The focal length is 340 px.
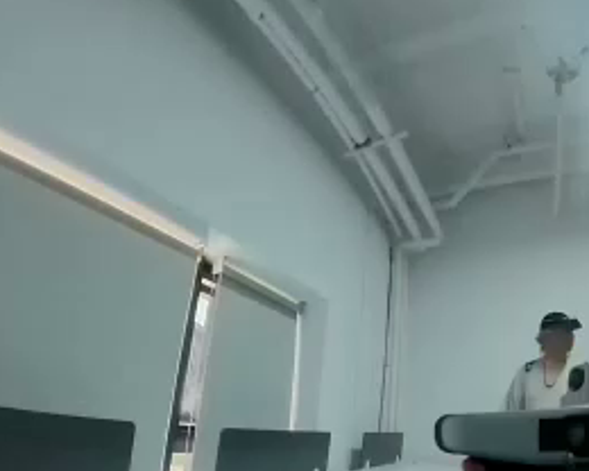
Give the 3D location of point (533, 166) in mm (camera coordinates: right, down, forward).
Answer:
(2465, -855, 3297)

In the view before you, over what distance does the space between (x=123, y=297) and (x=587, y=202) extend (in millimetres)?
3964

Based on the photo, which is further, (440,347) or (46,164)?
(440,347)

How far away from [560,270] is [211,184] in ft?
10.013

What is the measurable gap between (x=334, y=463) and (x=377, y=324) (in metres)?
1.295

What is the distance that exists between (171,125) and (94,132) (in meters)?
0.356

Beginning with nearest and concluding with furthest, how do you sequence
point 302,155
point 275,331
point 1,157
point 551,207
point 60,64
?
1. point 1,157
2. point 60,64
3. point 275,331
4. point 302,155
5. point 551,207

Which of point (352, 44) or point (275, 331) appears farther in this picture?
point (352, 44)

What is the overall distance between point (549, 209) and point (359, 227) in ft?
6.662

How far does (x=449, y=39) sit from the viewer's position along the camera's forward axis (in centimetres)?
253.5

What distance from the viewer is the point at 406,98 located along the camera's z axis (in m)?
3.067

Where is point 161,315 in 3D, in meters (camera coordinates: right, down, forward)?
(-0.528, 0.299, 1.284)

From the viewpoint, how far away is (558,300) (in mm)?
2582

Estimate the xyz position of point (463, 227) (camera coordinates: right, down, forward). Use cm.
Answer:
(171.6, -14.5, 338.4)

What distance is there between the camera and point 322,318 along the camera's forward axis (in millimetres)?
2073

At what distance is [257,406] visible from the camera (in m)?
1.630

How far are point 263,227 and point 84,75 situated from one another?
3.282ft

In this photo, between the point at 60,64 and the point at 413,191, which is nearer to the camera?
the point at 60,64

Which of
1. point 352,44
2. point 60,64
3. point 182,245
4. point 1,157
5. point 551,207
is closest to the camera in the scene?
point 1,157

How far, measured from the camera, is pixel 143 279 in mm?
1263

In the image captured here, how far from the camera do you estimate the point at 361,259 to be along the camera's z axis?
2.732m

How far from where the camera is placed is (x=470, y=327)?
2.820m

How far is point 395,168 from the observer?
115.10 inches
